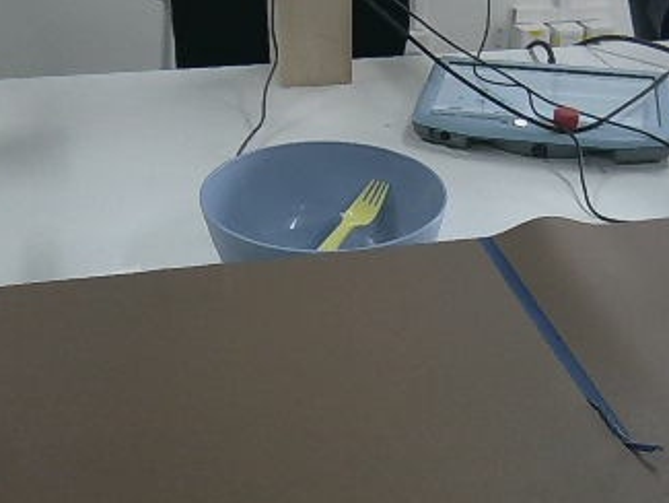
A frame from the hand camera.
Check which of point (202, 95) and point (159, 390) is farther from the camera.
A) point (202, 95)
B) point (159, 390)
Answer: A)
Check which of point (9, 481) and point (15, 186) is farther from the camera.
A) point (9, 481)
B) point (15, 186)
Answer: B)
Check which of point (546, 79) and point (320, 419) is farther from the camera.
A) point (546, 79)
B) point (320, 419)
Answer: A)
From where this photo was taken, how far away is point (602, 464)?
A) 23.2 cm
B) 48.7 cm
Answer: B)
